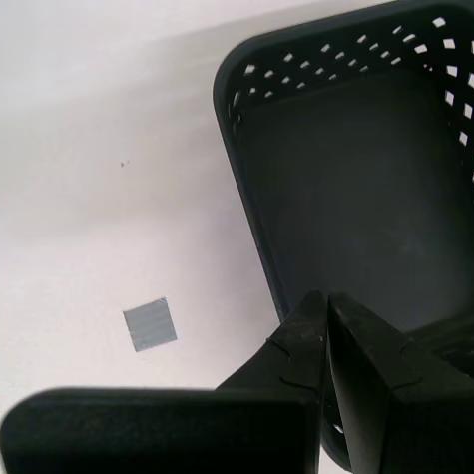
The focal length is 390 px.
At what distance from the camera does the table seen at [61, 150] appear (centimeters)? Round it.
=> About 21 cm.
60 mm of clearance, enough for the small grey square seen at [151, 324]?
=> Yes.
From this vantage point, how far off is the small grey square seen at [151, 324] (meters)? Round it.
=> 0.21 m or so.
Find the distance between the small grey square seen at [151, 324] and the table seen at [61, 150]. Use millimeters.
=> About 106 mm.
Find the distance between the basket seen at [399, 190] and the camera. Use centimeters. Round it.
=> About 22 cm from the camera.
